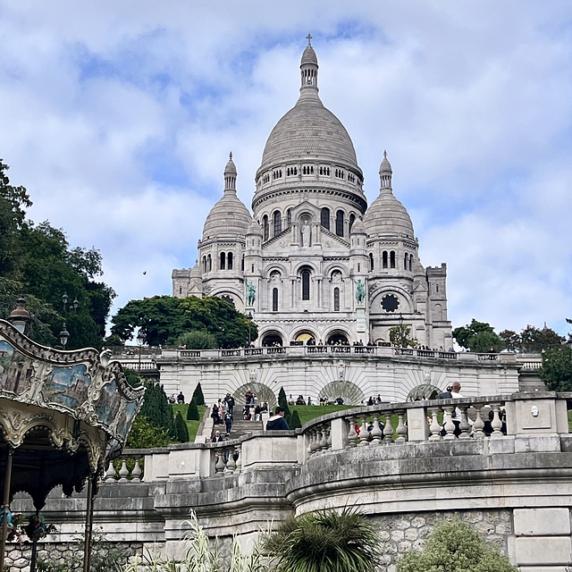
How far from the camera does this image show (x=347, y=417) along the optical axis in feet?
49.6

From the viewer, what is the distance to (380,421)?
49.8 feet

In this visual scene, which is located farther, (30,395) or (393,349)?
(393,349)

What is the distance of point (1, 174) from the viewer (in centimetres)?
5225

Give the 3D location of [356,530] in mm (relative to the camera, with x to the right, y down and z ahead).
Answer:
(857, 2987, 13680)

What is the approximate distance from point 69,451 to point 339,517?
386 centimetres

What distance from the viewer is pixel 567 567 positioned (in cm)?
1300

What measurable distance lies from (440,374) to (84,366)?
47.6m

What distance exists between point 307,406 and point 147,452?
1277 inches

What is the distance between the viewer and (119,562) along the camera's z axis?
17719 millimetres

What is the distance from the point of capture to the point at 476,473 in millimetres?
13469

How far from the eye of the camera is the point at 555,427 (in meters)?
13.5

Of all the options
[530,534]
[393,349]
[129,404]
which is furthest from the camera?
[393,349]

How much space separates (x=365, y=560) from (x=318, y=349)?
4709cm

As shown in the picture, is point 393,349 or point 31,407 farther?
point 393,349

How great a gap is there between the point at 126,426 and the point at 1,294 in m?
29.3

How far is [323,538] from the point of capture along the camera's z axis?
44.5 ft

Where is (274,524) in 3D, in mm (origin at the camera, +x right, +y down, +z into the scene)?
(-161, 3424, 16094)

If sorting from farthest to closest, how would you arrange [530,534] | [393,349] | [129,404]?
1. [393,349]
2. [129,404]
3. [530,534]

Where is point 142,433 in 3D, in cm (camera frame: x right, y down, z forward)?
(-360, 369, 2806)

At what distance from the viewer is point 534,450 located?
13422mm

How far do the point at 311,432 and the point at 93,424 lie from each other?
3163 mm

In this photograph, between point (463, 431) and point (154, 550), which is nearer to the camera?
point (463, 431)
